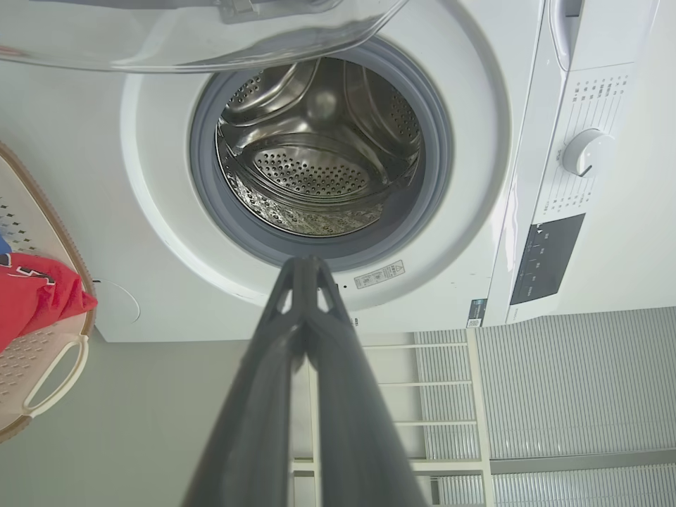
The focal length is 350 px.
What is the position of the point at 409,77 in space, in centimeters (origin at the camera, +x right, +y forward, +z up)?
(8.1, 39.6, 20.2)

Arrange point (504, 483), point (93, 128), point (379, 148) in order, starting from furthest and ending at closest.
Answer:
point (504, 483) → point (379, 148) → point (93, 128)

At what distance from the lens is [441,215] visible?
0.50 metres

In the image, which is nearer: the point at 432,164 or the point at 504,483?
the point at 432,164

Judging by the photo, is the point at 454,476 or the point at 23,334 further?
the point at 454,476

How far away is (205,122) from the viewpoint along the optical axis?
0.42 metres

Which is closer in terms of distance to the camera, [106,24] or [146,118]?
[106,24]

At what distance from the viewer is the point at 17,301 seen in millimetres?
362

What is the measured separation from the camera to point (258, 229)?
0.54m

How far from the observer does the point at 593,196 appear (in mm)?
489

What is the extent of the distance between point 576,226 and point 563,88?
213 millimetres

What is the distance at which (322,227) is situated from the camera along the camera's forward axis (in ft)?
1.85

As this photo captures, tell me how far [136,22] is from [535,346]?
7.663ft

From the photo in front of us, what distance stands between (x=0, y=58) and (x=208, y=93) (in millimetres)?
241

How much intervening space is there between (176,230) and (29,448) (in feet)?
1.36

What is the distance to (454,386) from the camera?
2.10 m

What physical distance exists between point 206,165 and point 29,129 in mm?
225

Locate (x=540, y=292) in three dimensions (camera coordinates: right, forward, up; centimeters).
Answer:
(33.1, 58.4, -6.4)

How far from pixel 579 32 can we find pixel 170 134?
0.48 m

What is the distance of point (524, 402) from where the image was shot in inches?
79.90

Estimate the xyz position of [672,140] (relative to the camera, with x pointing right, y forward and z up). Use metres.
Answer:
(0.441, 0.455, 0.149)

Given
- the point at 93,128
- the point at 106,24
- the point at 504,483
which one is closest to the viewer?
the point at 106,24

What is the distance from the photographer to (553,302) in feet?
1.99
